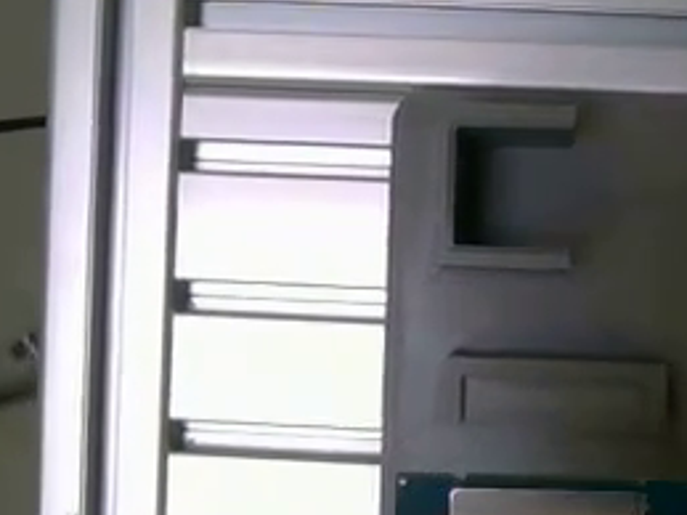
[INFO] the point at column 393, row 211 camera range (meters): 0.287
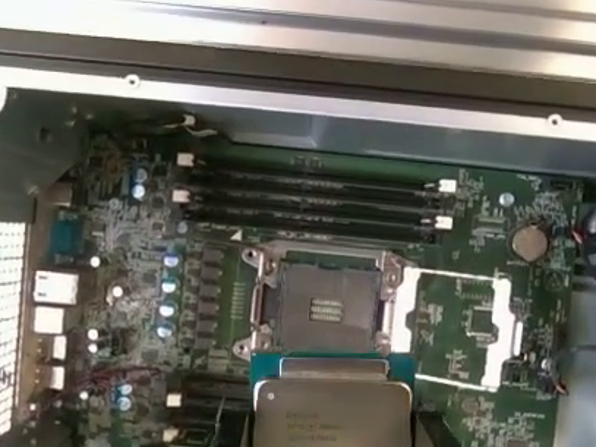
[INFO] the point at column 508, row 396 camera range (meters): 0.343
